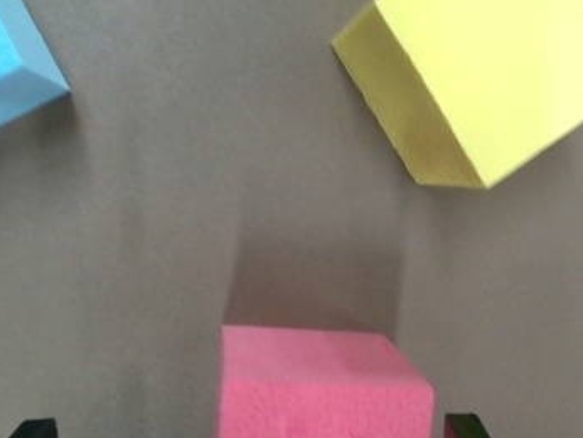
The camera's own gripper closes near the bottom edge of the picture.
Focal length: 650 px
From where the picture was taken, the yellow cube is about 179 millimetres away.
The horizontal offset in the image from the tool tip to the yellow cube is 68 millimetres to the right.
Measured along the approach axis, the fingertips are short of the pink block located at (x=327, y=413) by 15 millimetres.
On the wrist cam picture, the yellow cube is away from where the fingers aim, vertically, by 97 millimetres up.
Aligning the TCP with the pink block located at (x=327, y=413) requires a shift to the right.
